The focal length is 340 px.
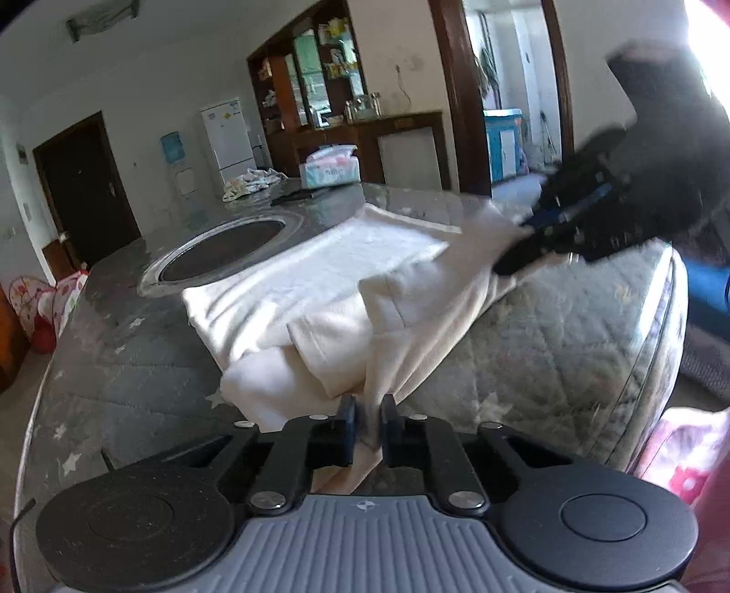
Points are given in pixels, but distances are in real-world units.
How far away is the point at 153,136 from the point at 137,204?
0.89 metres

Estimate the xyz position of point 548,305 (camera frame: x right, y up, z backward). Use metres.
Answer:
(0.141, 0.011, -0.239)

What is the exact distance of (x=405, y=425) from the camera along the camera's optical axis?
4.29 inches

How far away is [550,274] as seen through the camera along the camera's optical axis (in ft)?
0.90

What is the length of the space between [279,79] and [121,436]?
4.43 metres

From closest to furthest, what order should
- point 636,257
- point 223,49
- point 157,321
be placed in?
1. point 636,257
2. point 157,321
3. point 223,49

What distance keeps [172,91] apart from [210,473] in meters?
4.76

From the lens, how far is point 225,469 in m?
0.07

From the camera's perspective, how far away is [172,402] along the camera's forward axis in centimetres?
22.4

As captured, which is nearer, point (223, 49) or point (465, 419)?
point (465, 419)

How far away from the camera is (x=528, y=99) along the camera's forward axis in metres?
2.92

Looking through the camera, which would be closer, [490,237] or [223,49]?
[490,237]

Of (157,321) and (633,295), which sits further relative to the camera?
(157,321)

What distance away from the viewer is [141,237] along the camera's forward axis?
0.86m

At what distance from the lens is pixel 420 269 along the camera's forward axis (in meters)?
0.20

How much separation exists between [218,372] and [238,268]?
0.21 metres

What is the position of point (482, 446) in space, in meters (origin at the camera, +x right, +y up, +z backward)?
(0.030, -0.033, -0.082)

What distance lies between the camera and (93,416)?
0.732 ft

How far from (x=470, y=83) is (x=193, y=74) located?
11.462 feet

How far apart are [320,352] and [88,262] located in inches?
185.98

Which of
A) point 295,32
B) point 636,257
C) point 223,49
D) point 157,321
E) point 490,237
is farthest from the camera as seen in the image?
point 223,49

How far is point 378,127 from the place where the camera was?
5.729 feet

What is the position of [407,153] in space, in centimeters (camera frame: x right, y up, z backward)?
(31.4, 131.1, -242.7)
